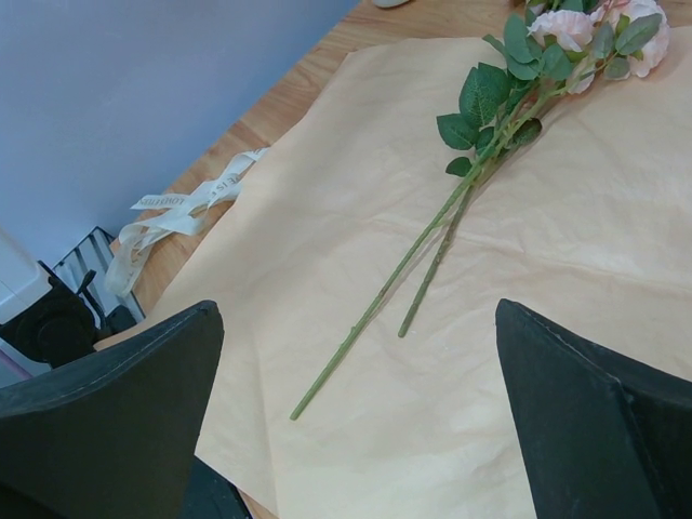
the depth at the spot at pixel column 243, row 133, in meters?
Answer:
About 0.679 m.
I'm trying to figure out if the spot at pixel column 129, row 220 or the spot at pixel column 477, row 323 is closer to the camera. Which?
Answer:
The spot at pixel column 477, row 323.
I want to know how far the spot at pixel column 117, row 84 is from the camera. In meters, please.
Answer:
About 0.639 m.
Please report the distance between the lens and the spot at pixel column 199, row 237. In meters, please.
Answer:
About 0.593 m.
How far off is the spot at pixel column 396, row 44 from whoever took this picture, in meters?
Answer:
About 0.603 m.
What's the straight distance from the spot at pixel column 243, row 133 over to the spot at pixel column 199, row 237, in meters?
Answer:
About 0.181 m.
What's the range from the camera to the spot at pixel column 381, row 78, in meters?
Answer:
About 0.581 m.
what is distance between the spot at pixel column 477, row 323 and the spot at pixel column 396, row 44
In meters, please.
Answer:
About 0.414 m.
